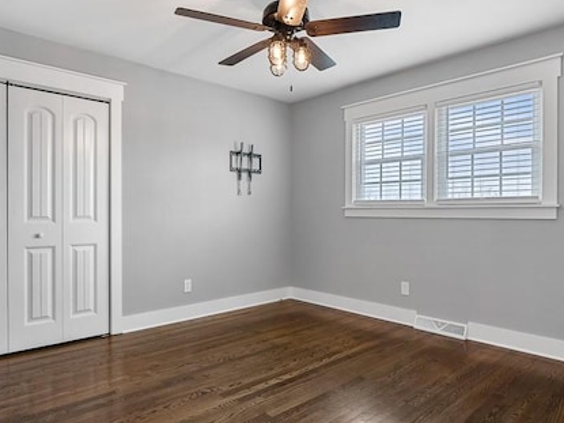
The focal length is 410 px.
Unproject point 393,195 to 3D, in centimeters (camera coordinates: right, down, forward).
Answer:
(115, -17, 430)

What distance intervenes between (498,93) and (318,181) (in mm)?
2097

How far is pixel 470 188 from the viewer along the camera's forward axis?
3.70 meters

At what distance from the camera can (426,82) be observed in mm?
3967

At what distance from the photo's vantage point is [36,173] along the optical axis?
3.18 metres

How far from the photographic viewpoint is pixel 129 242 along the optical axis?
3754 mm

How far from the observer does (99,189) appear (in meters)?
3.55

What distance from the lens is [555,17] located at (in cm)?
304

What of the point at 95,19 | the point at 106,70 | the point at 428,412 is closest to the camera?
the point at 428,412

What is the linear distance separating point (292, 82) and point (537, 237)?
272cm

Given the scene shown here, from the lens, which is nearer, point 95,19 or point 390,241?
point 95,19

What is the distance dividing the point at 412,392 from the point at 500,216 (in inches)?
68.5

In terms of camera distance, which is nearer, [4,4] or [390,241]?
[4,4]

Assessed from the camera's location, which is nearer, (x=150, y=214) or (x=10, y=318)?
(x=10, y=318)

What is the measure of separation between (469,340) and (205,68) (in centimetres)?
349

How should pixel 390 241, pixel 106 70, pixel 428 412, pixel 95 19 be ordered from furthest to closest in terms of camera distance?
pixel 390 241 → pixel 106 70 → pixel 95 19 → pixel 428 412

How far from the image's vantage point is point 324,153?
4.90 metres

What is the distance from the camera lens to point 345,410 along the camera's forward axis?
91.1 inches

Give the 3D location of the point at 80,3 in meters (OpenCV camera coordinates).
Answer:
(-1.37, -1.41, 2.69)

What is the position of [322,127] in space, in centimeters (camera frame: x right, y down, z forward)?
(48, -101, 492)

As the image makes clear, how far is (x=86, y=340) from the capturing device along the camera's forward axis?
3.43 meters

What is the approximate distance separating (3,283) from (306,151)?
11.4 feet

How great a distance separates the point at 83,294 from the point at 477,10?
379cm
